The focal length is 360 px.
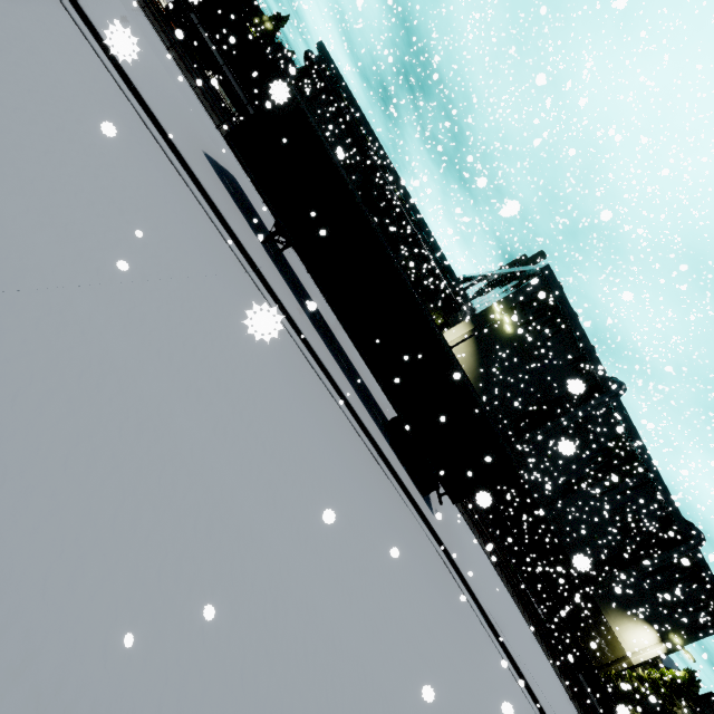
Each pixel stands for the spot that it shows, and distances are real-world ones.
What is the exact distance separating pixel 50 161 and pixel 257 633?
6567 mm

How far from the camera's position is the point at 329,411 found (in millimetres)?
10000

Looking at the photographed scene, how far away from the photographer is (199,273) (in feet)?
23.8

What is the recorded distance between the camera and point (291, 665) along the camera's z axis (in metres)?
3.92

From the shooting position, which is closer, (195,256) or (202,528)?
(202,528)

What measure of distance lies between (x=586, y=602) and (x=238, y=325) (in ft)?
155

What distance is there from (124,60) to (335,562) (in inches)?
529

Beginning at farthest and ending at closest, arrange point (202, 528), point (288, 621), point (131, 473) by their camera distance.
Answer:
point (288, 621), point (202, 528), point (131, 473)

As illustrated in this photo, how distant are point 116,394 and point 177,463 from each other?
993 mm

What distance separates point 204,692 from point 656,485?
42.7 meters

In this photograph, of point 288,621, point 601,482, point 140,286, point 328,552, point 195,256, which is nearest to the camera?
point 288,621

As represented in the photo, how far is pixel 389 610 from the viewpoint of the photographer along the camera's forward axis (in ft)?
22.1

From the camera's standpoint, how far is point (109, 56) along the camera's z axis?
9164 mm

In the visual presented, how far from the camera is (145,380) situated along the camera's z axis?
429 cm

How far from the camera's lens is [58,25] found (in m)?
7.73

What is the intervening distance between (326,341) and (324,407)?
13.1 ft

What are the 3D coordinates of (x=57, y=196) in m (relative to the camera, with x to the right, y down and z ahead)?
(-3.92, -2.10, 4.67)

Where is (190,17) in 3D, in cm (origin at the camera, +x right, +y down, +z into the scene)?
(-1011, -2059, 2164)

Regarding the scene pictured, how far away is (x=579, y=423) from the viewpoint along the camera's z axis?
33312 millimetres

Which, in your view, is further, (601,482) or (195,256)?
(601,482)

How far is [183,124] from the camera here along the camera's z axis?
38.5 feet

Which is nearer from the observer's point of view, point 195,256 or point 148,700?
point 148,700

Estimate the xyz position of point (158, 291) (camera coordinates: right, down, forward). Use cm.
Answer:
(-309, -102, 558)
